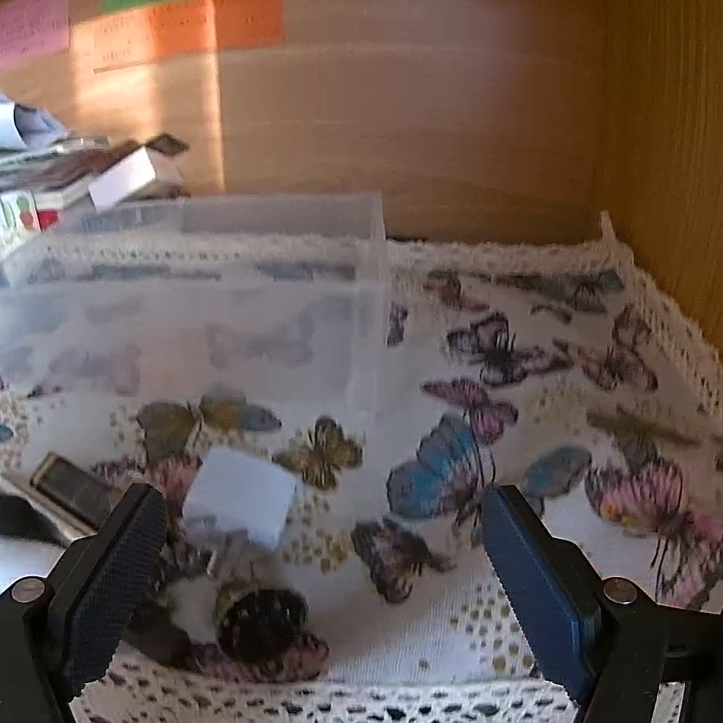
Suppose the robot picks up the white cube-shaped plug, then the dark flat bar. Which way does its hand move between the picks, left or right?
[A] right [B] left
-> B
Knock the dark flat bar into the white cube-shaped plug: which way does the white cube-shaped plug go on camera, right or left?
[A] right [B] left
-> A
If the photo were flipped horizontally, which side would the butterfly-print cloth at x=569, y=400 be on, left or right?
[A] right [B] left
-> B
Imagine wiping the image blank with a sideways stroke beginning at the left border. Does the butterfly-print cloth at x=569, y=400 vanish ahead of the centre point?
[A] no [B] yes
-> A
